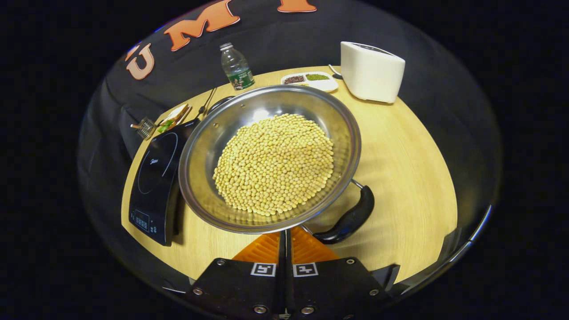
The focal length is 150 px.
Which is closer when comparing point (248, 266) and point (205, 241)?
point (248, 266)

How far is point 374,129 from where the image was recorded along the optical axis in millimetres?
236

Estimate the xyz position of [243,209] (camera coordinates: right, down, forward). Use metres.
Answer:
(-0.053, 0.065, 0.165)

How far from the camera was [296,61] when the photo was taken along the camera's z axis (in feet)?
1.649

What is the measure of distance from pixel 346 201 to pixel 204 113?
511mm

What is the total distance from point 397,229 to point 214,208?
249mm

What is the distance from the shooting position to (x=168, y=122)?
38.1 centimetres

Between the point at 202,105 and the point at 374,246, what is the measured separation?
0.696 metres

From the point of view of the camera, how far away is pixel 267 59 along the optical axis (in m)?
0.490

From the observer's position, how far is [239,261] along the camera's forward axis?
0.065m

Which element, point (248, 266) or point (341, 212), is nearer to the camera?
point (248, 266)

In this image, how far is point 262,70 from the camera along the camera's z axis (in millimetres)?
540

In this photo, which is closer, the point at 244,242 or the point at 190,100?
the point at 244,242

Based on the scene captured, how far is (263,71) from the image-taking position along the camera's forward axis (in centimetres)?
54.6

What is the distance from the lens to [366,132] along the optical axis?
0.236 metres

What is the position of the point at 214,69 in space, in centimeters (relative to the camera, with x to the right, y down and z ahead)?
(-35.0, -52.9, 48.7)

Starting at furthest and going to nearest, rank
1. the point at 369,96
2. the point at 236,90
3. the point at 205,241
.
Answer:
the point at 236,90, the point at 369,96, the point at 205,241

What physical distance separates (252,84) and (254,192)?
316mm

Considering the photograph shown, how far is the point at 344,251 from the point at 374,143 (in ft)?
0.674

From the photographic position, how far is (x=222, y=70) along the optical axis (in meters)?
0.508

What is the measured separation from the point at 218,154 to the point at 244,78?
0.755 feet

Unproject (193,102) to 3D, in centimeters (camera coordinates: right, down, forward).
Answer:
(-44.3, -33.2, 52.2)

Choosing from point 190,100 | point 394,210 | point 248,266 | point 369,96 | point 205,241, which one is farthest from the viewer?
point 190,100
